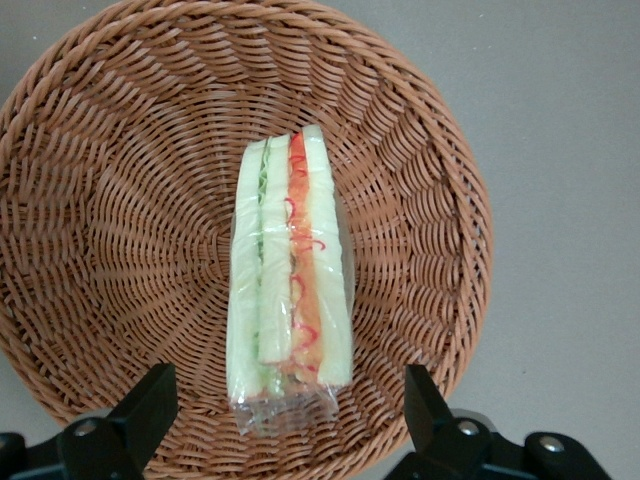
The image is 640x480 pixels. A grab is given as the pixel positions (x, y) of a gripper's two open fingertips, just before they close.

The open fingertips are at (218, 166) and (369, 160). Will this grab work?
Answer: No

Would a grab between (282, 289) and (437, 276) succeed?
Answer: No

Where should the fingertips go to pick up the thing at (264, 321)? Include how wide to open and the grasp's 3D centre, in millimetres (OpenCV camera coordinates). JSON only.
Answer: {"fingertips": [[214, 299], [367, 284]], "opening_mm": 67, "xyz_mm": [-14, 20, 167]}

